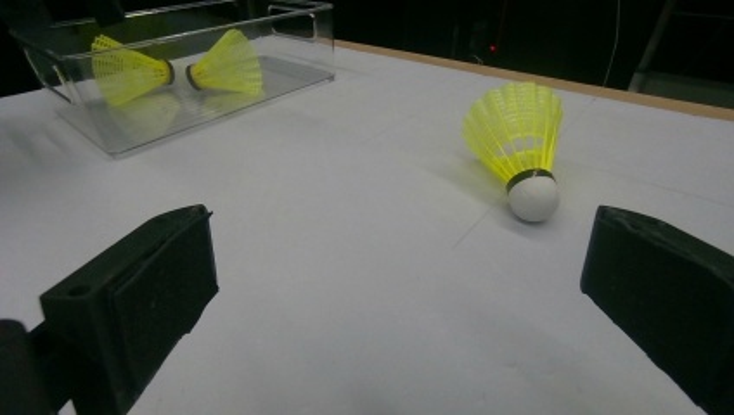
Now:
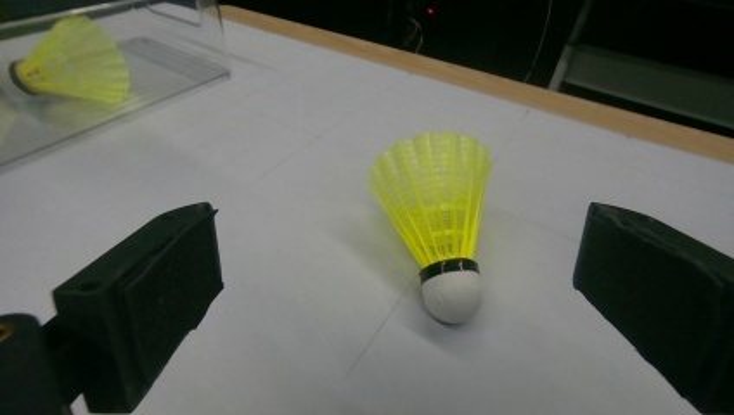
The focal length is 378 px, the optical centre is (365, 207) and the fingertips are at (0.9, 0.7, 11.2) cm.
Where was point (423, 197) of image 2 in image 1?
[509, 128]
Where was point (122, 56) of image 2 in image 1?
[258, 62]
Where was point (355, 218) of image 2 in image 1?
[449, 164]
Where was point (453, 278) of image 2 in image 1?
[535, 181]
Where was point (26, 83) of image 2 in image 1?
[195, 80]
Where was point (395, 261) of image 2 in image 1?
[484, 188]
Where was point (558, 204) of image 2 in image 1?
[623, 159]
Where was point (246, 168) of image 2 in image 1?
[356, 134]
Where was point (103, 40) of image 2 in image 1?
[247, 50]
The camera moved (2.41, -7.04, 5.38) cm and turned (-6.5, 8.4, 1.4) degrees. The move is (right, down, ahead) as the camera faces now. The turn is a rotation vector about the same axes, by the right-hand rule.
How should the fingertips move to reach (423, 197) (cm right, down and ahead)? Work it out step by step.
Match in image 1: (509, 128)
Lens distortion: small
Corrected for the turn = (509, 128) rotated by (6.5, -8.4, -1.4) degrees = (449, 84)
Parallax in y = 84 - 197 = -113 px
Pixels from centre = 84 - 207 = -123 px
Depth = (focal length * move down - pixels from centre * move ahead) / parallax = (378 * (-7.04) - (-123) * 5.38) / (-113) = (-2661.12 - (-661.74)) / (-113) = -1999.38 / (-113) = 17.7 cm
Right of the camera = (x - centre x) * depth / focal length = (423 - 365) * 17.7 / 378 = 2.7 cm
Down from the camera = (y - centre y) * depth / focal length = (197 - 207) * 17.7 / 378 = -0.5 cm
Offset = (right, down, depth) - fingertips = (2.7, -0.5, 17.7) - (0.9, 0.7, 11.2) = (1.8, -1.2, 6.5) cm
If I closed now, would that point be between the fingertips? no
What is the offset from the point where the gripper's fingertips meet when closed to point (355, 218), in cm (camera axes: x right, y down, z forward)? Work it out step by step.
Match in image 1: (449, 164)
Lens distortion: small
Corrected for the turn = (449, 164) rotated by (6.5, -8.4, -1.4) degrees = (392, 120)
Parallax in y = 120 - 218 = -98 px
Pixels from centre = 120 - 207 = -87 px
Depth = (focal length * move down - pixels from centre * move ahead) / parallax = (378 * (-7.04) - (-87) * 5.38) / (-98) = (-2661.12 - (-468.06)) / (-98) = -2193.06 / (-98) = 22.4 cm
Right of the camera = (x - centre x) * depth / focal length = (355 - 365) * 22.4 / 378 = -0.6 cm
Down from the camera = (y - centre y) * depth / focal length = (218 - 207) * 22.4 / 378 = 0.7 cm
Offset = (right, down, depth) - fingertips = (-0.6, 0.7, 22.4) - (0.9, 0.7, 11.2) = (-1.5, 0.0, 11.2) cm
If I closed now, would that point be between the fingertips? no
